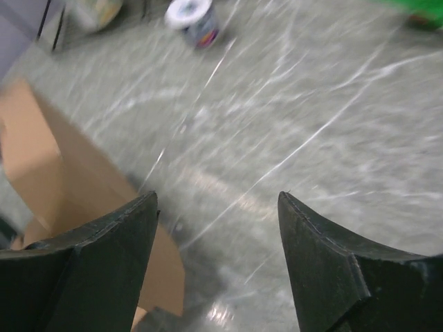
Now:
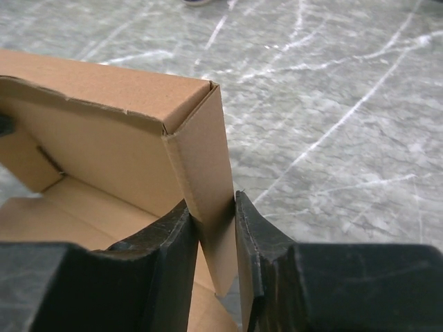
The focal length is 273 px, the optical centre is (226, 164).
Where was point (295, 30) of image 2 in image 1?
[276, 67]
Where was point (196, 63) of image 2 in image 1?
[197, 99]
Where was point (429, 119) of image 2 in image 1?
[380, 143]
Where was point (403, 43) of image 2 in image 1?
[368, 74]
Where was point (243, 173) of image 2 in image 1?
[220, 188]
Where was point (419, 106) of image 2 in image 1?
[374, 131]
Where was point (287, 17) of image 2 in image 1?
[271, 56]
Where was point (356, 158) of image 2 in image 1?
[311, 176]
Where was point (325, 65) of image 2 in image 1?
[297, 96]
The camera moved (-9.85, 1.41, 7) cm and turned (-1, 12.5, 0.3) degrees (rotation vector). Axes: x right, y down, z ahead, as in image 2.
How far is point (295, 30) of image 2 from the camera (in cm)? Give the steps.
Match in image 1: (276, 67)
Lens distortion: small
Without the rotation = (276, 67) rotated by (1, -12.5, -0.3) degrees = (215, 63)
Disparity in x = 215 - 295 = -80 px
Pixels from centre = 215 - 226 = -11 px
Depth = (focal length * move right - pixels from centre * move ahead) / disparity = (273 * (-9.85) - (-11) * 7) / (-80) = (-2689.05 - (-77)) / (-80) = -2612.05 / (-80) = 32.7 cm
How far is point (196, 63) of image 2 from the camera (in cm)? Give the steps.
Match in image 1: (197, 99)
Lens distortion: small
Without the rotation = (197, 99) rotated by (1, -12.5, -0.3) degrees = (134, 91)
Disparity in x = 134 - 196 = -62 px
Pixels from centre = 134 - 226 = -92 px
Depth = (focal length * move right - pixels from centre * move ahead) / disparity = (273 * (-9.85) - (-92) * 7) / (-62) = (-2689.05 - (-644)) / (-62) = -2045.05 / (-62) = 33.0 cm
